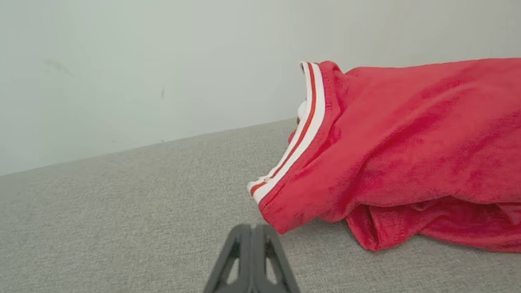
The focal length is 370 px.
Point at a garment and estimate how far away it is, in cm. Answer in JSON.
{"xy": [444, 150], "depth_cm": 21.7}
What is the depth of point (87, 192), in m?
0.37
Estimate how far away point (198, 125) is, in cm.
74.4
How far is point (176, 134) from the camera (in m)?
0.75
